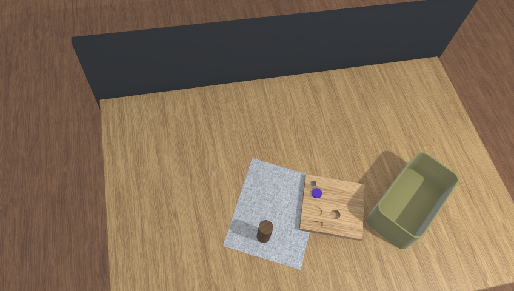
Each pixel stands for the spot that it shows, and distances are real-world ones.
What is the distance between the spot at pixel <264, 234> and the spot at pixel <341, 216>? 24.0 cm
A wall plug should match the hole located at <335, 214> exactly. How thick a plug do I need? 2.8 cm
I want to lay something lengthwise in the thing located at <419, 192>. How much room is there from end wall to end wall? 23.2 cm
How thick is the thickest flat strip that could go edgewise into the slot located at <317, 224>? 1.6 cm
